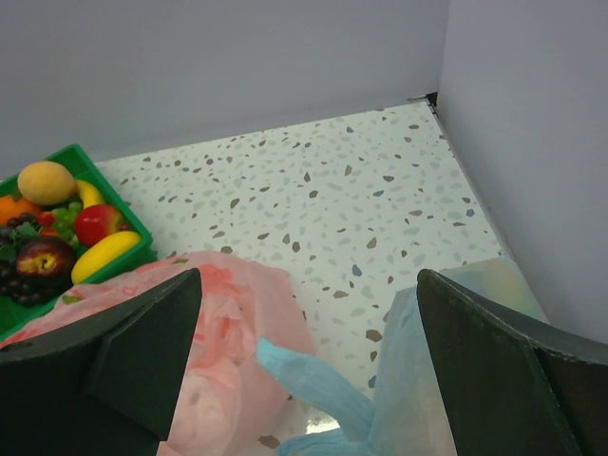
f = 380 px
Taking 91 centimeters as the threshold, is the spot at [200, 192] beyond it from the camera? Return a boolean.
Answer:
False
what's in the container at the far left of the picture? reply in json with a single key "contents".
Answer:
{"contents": "assorted fruit and veg, possibly toy ones"}
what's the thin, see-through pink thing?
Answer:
it looks like a crumpled pink plastic bag.
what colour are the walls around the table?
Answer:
plain grey
Check whether the distance from the camera to the blue bag at [407, 380] exceeds 66 centimeters. Return a boolean.
Answer:
False
Give me the depth of the spot at [507, 127]. Answer in centimeters.
Answer:
53.4
